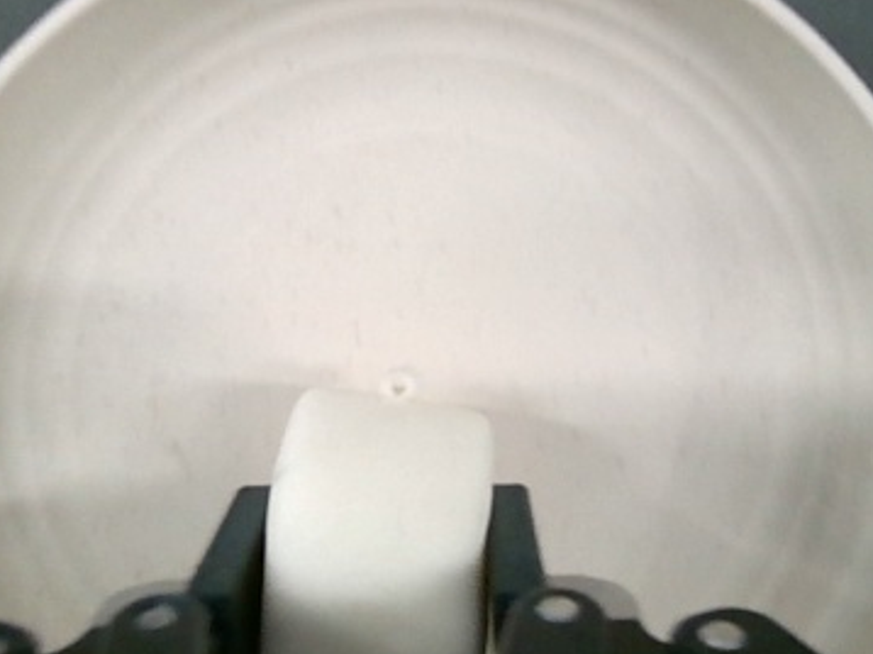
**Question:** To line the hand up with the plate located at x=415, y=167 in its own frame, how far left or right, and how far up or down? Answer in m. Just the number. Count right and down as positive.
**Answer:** (0.005, -0.071)

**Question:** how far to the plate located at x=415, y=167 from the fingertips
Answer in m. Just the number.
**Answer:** 0.076

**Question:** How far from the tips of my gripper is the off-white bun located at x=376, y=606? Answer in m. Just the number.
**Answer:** 0.034

